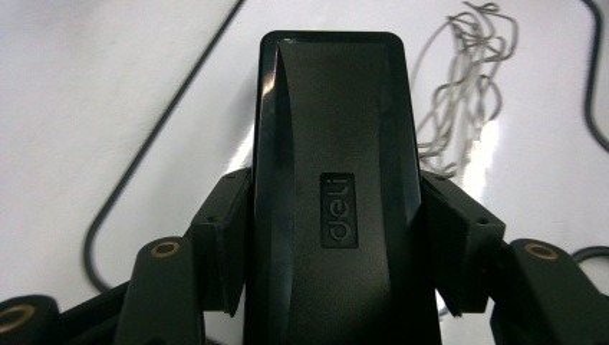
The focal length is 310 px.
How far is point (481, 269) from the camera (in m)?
0.065
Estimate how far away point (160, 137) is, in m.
0.129
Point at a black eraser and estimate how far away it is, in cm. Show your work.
Pixel: (335, 193)
Edges: (253, 187), (418, 187)
Apparent size = 418 − 253 = 165 px
Actual size ≈ 4.3 cm
Depth = focal length × actual size ÷ apparent size = 310 × 4.3 ÷ 165 = 8.1 cm
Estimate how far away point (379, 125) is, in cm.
8.6
